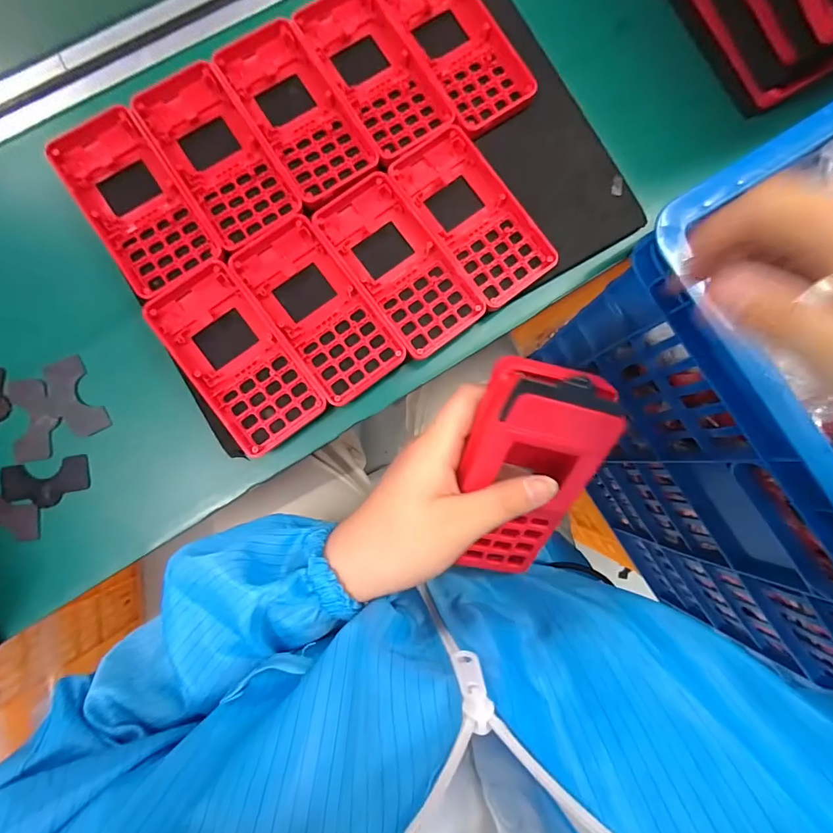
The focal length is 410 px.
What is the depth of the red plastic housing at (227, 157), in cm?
28.3
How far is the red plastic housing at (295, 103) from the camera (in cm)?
28.7
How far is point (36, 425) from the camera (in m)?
0.280
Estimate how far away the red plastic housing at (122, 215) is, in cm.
27.9
